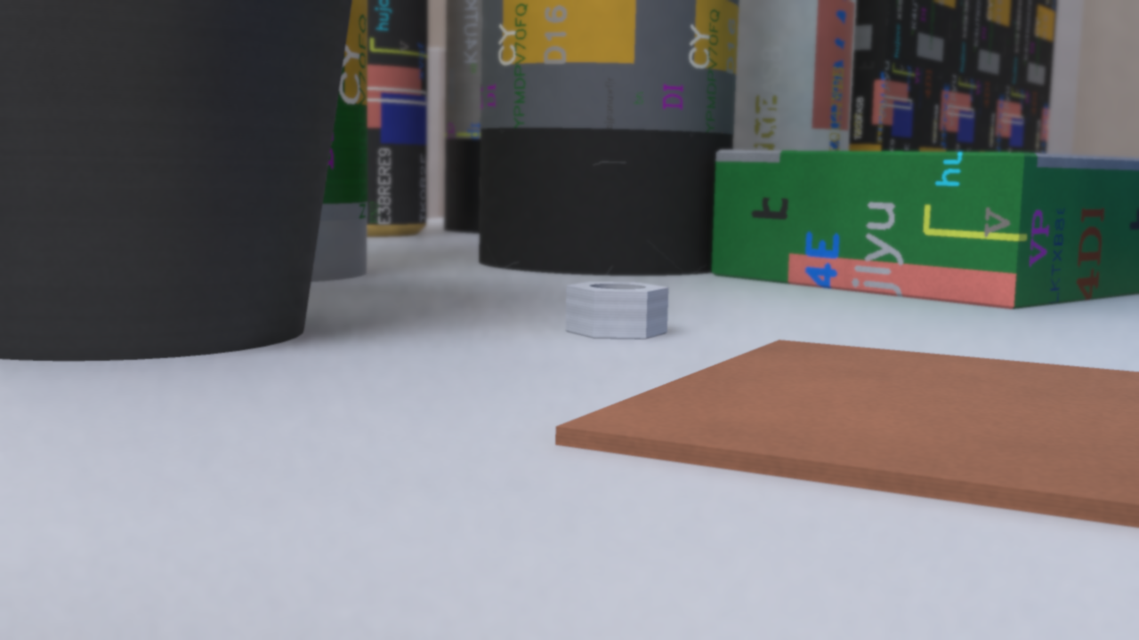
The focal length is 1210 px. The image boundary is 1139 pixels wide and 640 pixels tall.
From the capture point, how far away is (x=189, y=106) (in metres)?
0.173

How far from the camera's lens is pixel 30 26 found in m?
0.163

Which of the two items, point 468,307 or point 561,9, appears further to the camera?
point 561,9

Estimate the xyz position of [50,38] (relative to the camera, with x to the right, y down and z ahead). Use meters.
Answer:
(-0.070, -0.038, 0.164)

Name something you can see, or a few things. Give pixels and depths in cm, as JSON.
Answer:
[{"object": "box", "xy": [931, 224], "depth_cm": 28.5}]

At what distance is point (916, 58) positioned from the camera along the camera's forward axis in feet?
1.566

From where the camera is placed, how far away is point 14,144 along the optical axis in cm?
16.7

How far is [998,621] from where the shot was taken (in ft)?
0.269

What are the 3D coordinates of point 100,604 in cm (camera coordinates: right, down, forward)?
(-3.2, 1.9, 8.2)

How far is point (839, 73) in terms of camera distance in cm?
41.8

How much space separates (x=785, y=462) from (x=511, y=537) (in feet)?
0.110

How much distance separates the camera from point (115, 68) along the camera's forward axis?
6.56 inches

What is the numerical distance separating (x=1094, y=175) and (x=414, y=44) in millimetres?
270

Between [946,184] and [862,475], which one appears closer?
[862,475]

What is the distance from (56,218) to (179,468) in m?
0.069

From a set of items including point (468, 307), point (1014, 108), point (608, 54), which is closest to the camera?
point (468, 307)

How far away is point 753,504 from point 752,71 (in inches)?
12.76

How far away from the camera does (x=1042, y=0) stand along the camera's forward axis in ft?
1.973
